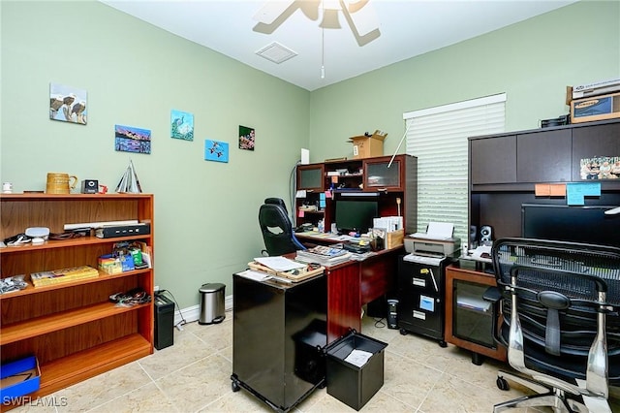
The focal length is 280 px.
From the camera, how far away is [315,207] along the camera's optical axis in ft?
12.7

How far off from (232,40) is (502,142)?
2.74 m

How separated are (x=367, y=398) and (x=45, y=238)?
244 cm

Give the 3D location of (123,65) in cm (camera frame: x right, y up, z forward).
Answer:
(-164, 124, 250)

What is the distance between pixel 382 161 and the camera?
3156 mm

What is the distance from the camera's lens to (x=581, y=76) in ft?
7.64

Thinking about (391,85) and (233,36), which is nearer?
(233,36)

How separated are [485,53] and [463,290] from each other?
229 centimetres

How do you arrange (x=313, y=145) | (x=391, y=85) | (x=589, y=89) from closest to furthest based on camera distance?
(x=589, y=89) → (x=391, y=85) → (x=313, y=145)

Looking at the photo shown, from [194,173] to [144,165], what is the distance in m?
0.47

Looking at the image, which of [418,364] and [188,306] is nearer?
[418,364]

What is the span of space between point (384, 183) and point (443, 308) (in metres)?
1.38

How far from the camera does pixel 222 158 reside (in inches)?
127

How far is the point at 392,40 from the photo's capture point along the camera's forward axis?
9.59 feet

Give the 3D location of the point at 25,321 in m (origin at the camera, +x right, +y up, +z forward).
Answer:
(-2.01, -0.81, 2.01)

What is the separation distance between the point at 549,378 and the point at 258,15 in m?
2.76

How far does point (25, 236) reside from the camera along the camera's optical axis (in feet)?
6.37

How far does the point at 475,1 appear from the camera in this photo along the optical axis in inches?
92.7

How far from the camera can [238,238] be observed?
3.44 m

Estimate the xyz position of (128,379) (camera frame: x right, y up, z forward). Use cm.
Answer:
(-129, -123, 202)

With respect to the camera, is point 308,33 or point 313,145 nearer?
point 308,33

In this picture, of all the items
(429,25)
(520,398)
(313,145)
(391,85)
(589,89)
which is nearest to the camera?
(520,398)

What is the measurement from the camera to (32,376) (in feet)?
6.00
